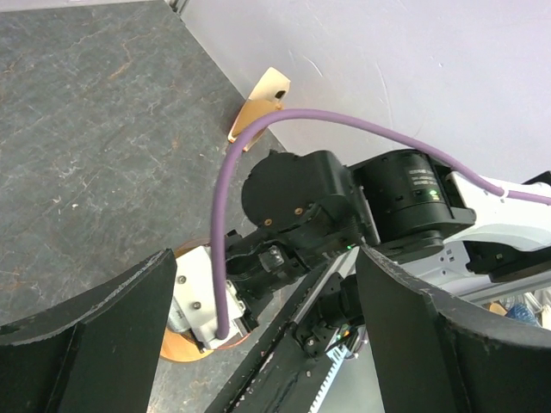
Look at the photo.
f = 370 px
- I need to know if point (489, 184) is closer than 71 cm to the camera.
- yep
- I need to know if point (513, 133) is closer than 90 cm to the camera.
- yep
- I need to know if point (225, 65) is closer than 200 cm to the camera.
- yep
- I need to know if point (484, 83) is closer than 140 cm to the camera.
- yep
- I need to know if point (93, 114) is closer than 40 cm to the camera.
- nope
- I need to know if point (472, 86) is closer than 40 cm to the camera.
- nope
